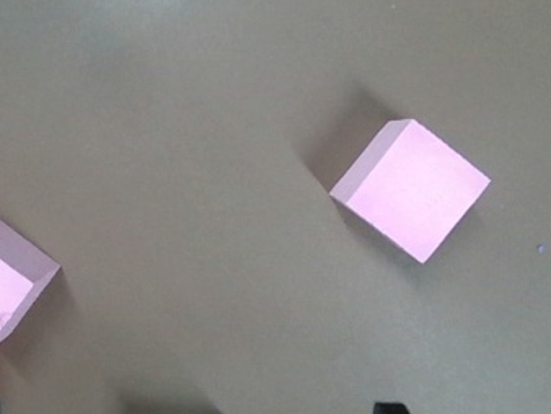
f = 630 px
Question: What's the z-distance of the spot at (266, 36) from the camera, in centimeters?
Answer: 41.6 cm

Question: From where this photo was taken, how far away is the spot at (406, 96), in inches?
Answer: 16.9 in

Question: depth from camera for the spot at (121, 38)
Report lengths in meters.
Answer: 0.408 m

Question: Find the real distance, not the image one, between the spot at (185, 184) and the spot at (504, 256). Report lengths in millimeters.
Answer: 224 mm

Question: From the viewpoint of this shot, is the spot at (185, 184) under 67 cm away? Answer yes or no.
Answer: yes

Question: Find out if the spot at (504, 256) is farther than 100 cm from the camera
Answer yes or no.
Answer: no

